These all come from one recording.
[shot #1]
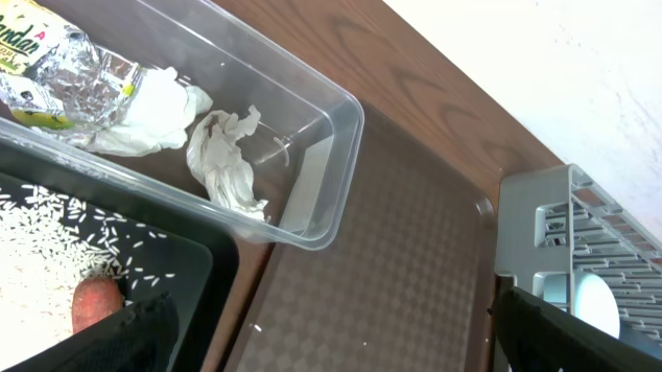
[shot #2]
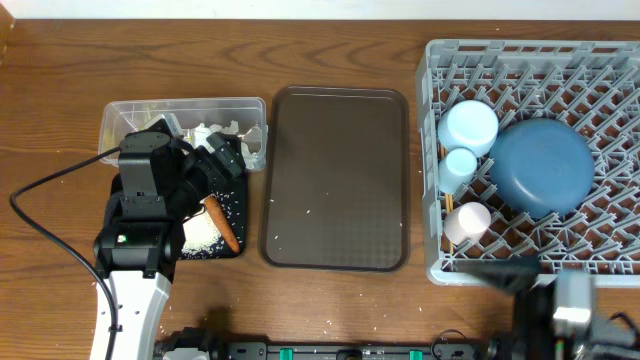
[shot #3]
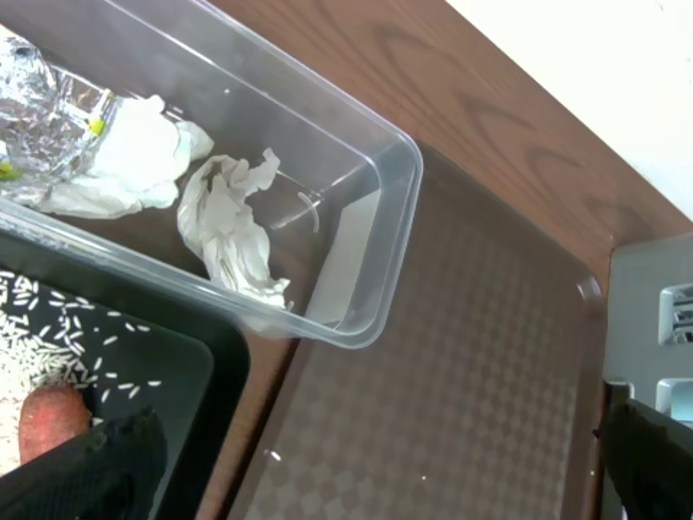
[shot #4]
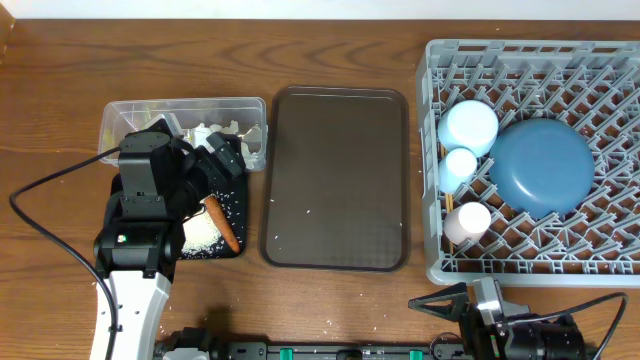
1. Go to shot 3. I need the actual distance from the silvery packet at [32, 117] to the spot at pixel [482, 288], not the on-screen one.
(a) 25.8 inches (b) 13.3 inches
b
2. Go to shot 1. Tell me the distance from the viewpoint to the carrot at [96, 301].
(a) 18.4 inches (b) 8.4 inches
b
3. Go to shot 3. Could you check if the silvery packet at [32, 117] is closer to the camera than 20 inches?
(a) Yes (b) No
a
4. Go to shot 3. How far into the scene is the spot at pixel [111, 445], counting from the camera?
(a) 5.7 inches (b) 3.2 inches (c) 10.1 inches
b
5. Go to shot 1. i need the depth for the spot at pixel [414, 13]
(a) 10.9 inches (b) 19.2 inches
b
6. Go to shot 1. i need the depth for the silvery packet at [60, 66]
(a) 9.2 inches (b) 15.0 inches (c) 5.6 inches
a
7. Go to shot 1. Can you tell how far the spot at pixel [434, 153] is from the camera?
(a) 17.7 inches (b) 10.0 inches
a
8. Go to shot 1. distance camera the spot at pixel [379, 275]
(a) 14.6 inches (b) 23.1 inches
a
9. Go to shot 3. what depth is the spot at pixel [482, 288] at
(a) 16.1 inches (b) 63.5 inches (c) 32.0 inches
a
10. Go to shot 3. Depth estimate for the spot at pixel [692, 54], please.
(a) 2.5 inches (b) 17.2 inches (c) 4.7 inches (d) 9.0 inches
b
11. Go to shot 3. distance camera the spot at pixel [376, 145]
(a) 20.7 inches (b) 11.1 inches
b
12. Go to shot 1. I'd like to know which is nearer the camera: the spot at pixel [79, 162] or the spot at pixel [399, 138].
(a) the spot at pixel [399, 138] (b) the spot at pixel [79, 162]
b
